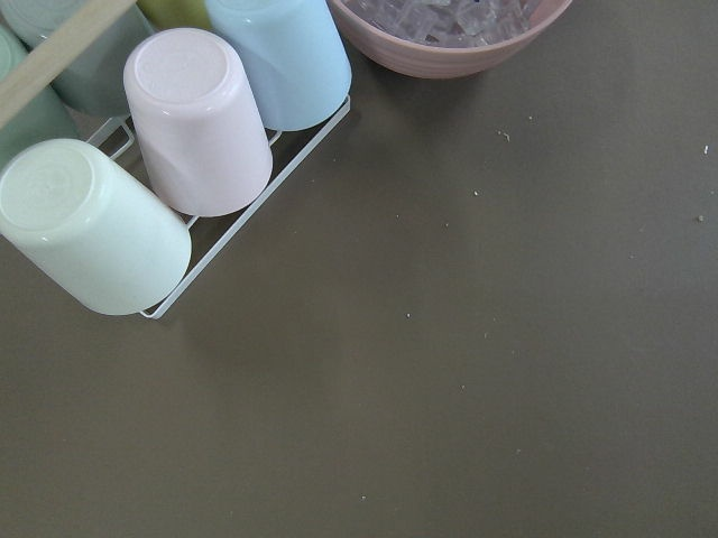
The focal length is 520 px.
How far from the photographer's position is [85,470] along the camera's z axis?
1.200ft

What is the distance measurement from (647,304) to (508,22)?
0.777ft

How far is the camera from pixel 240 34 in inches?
10.28

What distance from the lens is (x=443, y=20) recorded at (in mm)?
384

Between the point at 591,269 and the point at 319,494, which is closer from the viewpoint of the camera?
the point at 319,494

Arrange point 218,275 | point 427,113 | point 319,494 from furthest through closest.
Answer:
point 427,113, point 218,275, point 319,494

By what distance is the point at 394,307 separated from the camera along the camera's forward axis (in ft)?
1.291

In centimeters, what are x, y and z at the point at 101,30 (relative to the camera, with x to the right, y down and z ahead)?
(-12.1, -11.4, 24.4)

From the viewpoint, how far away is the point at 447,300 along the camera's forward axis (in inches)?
15.59

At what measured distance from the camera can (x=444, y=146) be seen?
0.417 meters

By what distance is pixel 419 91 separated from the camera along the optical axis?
0.424 m

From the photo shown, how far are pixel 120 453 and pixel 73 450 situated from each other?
33mm

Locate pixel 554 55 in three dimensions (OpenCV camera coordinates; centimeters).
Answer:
(16.2, -18.1, 43.4)

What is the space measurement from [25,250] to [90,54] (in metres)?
0.110

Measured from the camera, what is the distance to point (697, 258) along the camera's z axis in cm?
40.9

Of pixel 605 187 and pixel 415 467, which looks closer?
pixel 415 467

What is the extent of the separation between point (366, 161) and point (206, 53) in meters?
0.179

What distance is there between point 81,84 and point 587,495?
0.425m

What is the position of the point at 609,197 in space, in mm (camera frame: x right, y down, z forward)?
(199, -59, 415)

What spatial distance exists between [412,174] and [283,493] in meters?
0.256

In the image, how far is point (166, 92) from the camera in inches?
9.63

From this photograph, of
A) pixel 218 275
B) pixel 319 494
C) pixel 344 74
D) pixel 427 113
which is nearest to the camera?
pixel 344 74
